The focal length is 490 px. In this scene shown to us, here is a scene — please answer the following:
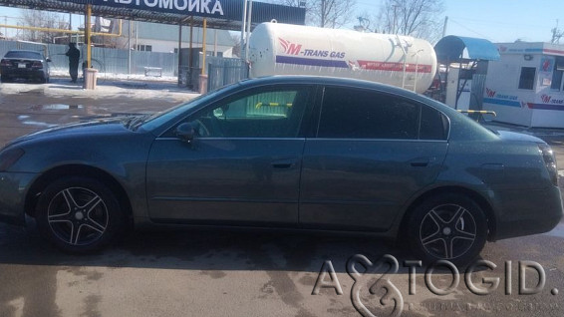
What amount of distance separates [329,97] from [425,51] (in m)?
11.7

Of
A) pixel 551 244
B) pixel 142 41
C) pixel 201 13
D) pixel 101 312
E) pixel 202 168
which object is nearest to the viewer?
pixel 101 312

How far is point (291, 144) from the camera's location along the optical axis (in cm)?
415

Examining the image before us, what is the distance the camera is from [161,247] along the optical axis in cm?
453

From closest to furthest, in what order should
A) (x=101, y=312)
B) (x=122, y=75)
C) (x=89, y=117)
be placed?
(x=101, y=312) → (x=89, y=117) → (x=122, y=75)

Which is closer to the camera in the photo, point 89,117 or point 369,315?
point 369,315

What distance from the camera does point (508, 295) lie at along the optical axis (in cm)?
400

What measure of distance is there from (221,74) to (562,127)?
12.3 m

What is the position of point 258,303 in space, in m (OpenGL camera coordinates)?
(-0.17, -1.07, -3.64)

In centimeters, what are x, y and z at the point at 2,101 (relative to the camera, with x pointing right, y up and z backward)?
(-880, 181, -1552)

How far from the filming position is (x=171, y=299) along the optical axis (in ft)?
11.9

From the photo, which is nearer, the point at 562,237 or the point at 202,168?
the point at 202,168

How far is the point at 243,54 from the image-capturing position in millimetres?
15693

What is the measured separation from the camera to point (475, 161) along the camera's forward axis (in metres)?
4.21

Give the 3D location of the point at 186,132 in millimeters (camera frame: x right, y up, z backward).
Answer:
(-782, 217, -4042)

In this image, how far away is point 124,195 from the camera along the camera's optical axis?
4214 mm

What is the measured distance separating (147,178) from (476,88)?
18174 millimetres

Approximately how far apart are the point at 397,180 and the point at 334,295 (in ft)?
3.58

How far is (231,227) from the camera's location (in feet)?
14.0

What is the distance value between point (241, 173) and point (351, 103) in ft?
3.80

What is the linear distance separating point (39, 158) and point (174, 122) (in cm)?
115

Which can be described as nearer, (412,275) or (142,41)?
(412,275)

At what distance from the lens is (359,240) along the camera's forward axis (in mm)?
5005
